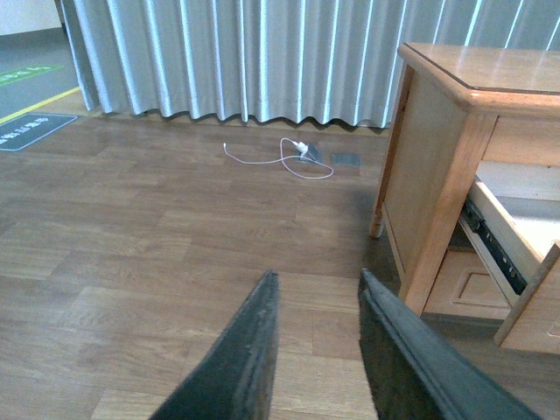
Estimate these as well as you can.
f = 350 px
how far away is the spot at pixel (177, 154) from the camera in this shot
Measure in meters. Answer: ~1.40m
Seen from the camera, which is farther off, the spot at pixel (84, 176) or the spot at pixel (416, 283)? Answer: The spot at pixel (84, 176)
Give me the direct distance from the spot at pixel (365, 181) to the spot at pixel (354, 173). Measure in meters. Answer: ~0.06m
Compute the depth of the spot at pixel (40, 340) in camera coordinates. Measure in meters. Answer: ~0.68m
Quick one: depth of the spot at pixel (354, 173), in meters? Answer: ~1.33m
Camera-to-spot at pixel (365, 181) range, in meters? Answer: ~1.29m
